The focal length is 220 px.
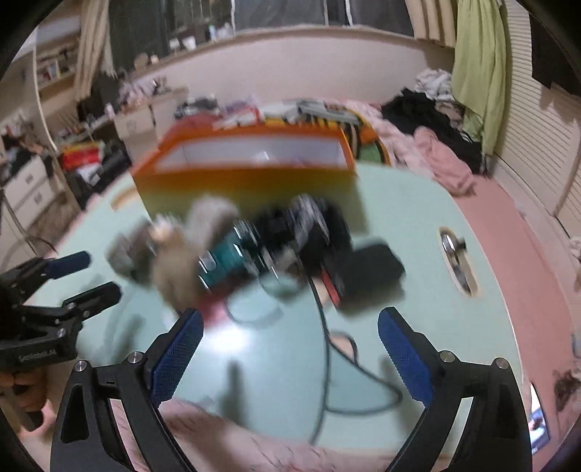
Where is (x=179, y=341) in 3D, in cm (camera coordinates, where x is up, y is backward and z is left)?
(-4.0, -8.0, 4.6)

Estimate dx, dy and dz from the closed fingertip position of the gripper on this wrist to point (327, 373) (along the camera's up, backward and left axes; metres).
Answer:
(-0.049, -0.002, -0.024)

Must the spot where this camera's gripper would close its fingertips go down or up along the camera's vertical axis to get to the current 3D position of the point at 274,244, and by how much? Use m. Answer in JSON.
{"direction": "up", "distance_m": 0.038}

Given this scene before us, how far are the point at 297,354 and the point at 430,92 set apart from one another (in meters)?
1.471

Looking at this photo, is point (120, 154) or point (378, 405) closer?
point (378, 405)

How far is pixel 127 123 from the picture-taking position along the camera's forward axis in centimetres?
103.2

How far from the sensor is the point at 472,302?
159 mm

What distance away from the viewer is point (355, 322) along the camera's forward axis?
157 millimetres

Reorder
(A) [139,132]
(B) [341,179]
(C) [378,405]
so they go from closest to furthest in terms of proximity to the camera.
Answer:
(C) [378,405] → (B) [341,179] → (A) [139,132]

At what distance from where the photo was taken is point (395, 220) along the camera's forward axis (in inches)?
9.43

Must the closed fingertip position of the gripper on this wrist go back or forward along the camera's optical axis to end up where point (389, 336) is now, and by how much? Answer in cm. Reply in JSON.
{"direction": "back", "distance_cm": 3.7}

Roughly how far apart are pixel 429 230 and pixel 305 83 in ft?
4.490

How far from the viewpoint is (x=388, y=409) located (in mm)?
108

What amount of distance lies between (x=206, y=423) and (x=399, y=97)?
1.419m

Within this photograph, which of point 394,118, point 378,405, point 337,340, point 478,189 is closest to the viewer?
point 378,405

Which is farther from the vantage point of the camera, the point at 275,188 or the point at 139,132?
the point at 139,132

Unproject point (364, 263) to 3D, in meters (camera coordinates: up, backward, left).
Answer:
(-0.012, -0.162, -0.056)

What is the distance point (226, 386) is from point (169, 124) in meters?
1.606

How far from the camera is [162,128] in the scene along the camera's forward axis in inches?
45.13

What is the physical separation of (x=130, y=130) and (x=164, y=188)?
148.8 centimetres

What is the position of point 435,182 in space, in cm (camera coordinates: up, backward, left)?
(10.6, -30.6, -24.3)

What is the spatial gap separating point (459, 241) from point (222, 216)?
254mm

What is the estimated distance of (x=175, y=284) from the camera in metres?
0.141

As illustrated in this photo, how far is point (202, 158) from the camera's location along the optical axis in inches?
11.90

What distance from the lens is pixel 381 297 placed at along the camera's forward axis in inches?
6.75

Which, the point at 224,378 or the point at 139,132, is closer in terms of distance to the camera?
the point at 224,378

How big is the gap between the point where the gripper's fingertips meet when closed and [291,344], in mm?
36
